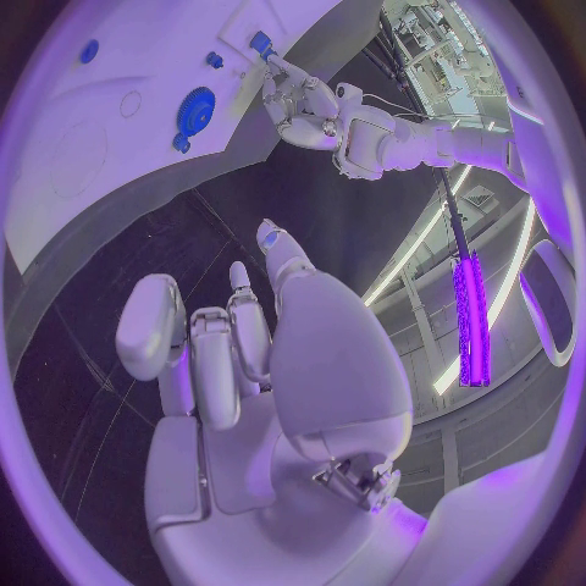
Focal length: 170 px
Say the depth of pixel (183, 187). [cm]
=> 28.4 centimeters
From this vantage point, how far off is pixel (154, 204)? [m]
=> 0.227 meters
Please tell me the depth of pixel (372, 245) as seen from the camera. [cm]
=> 120.5 centimeters
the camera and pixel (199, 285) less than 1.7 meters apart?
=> yes
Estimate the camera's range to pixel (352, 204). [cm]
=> 103.6 centimeters
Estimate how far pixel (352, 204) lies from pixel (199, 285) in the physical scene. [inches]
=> 40.6 inches
